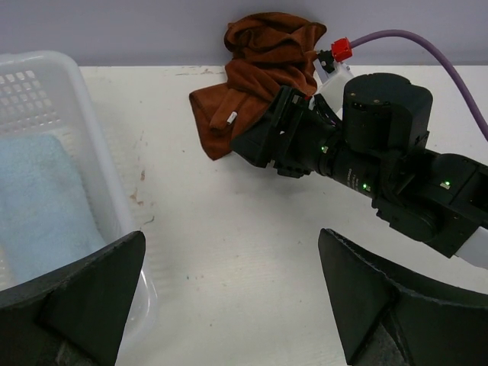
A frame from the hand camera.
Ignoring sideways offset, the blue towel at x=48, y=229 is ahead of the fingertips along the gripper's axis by 88 mm.
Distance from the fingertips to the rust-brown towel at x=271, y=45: 386 mm.
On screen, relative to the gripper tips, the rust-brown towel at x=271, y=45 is higher.
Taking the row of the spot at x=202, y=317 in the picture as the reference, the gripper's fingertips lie above it.
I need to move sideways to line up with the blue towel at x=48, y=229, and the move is 196 mm to the left.
